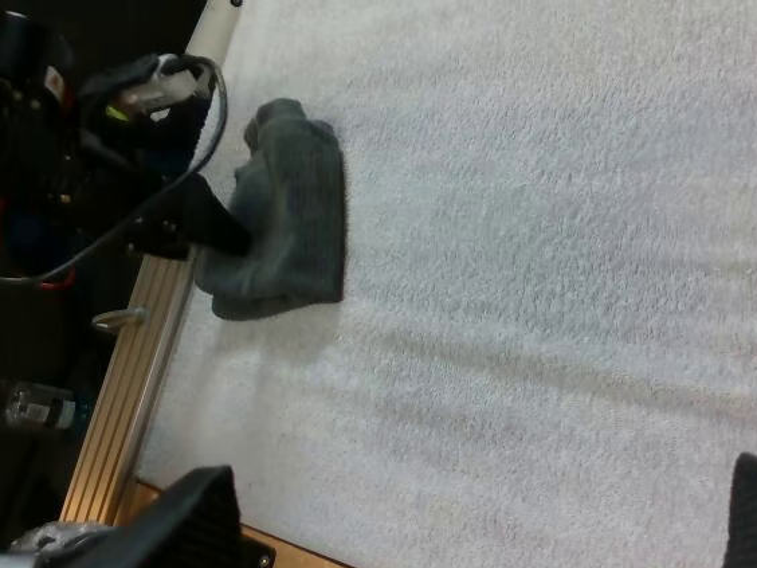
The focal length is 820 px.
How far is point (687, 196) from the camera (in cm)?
38.8
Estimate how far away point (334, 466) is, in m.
0.50
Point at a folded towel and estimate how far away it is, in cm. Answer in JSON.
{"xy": [290, 215], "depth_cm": 56.1}
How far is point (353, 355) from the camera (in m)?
0.51
